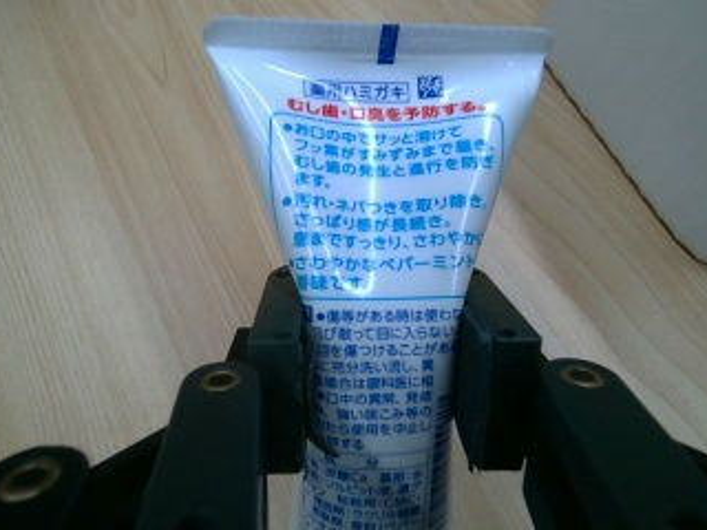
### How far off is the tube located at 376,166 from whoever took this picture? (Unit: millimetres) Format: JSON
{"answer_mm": 76}

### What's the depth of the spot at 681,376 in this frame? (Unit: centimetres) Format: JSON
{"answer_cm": 18.0}

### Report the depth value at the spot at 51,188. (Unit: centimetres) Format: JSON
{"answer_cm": 20.1}

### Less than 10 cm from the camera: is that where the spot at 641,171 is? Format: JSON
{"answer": false}

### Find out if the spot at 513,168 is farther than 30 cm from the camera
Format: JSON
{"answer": false}

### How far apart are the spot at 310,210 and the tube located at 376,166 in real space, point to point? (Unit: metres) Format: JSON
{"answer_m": 0.013}

